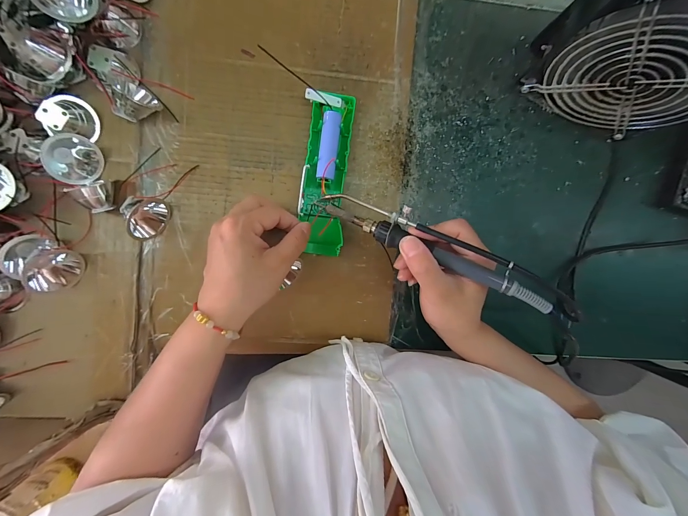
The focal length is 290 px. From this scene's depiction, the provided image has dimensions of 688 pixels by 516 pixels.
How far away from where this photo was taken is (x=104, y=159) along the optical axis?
0.278 meters

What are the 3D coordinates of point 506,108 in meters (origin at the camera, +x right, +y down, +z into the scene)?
(0.177, -0.163, 0.315)

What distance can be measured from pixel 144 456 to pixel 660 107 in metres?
0.500

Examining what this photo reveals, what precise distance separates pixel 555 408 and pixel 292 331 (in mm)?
238

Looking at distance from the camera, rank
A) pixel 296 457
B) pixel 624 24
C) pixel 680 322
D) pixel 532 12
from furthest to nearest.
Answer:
1. pixel 680 322
2. pixel 532 12
3. pixel 624 24
4. pixel 296 457

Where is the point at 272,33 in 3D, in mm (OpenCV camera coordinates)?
(-72, -225, 291)

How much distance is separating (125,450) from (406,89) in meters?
0.401

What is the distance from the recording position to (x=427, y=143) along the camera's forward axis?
31.7 centimetres

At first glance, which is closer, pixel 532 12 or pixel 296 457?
pixel 296 457

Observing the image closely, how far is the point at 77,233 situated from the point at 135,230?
0.067 m

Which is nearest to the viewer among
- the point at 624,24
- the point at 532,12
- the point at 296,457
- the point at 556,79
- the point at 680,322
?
the point at 296,457

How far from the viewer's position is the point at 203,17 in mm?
284

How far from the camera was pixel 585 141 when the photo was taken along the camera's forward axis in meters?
0.319

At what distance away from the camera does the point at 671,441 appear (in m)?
0.220

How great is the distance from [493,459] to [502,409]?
39 millimetres

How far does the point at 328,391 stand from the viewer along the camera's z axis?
8.62 inches

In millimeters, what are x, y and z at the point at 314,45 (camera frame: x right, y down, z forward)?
(-30, -215, 293)

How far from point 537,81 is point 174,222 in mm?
391

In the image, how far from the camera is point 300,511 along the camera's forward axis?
159 millimetres

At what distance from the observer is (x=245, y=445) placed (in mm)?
190

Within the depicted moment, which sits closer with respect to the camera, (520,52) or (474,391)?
(474,391)

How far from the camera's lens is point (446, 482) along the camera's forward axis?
17.0cm

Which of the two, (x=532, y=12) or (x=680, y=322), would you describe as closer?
(x=532, y=12)
